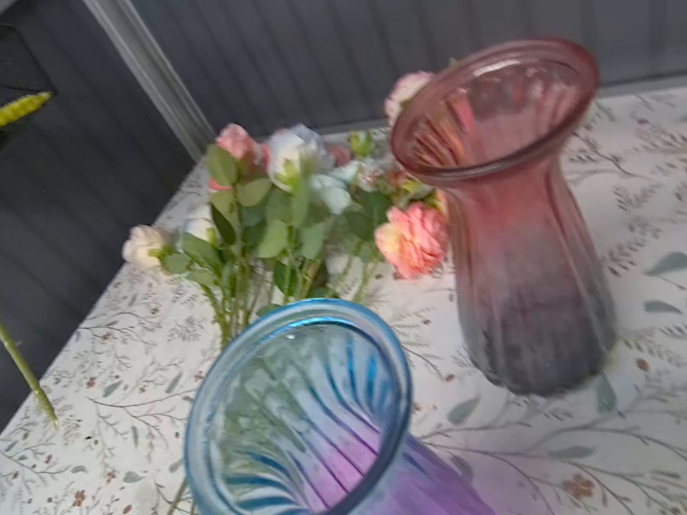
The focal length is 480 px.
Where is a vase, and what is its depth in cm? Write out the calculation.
Location: (481, 130)
Endpoints: (490, 47), (513, 391)
Apparent size = sqrt((513 - 490)**2 + (391 - 47)**2) = 345 px
True size ~ 21.9 cm
Distance from the camera = focal length * true size / apparent size = 480 * 21.9 / 345 = 30.5 cm
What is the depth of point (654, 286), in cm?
36.8
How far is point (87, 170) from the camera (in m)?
0.82
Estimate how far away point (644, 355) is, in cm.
34.4
